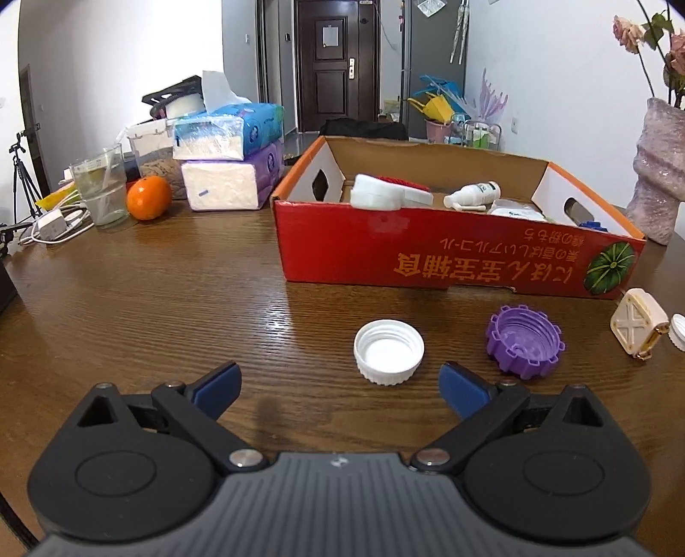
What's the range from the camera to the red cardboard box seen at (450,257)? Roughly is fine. From where the picture was taken, the red cardboard box seen at (450,257) is about 22 cm away.
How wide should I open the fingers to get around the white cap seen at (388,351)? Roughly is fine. The width across the white cap seen at (388,351) works out to 4 cm.
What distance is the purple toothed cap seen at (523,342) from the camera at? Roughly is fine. Looking through the camera, the purple toothed cap seen at (523,342) is about 19 cm away.
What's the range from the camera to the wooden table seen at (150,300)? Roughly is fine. Relative to the camera, the wooden table seen at (150,300) sits at a depth of 24 cm.
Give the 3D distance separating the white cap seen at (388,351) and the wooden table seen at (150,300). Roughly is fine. The direct distance between the white cap seen at (388,351) and the wooden table seen at (150,300) works out to 20 cm.
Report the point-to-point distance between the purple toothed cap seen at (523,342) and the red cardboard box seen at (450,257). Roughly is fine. The segment joining the purple toothed cap seen at (523,342) and the red cardboard box seen at (450,257) has a length of 8 cm.
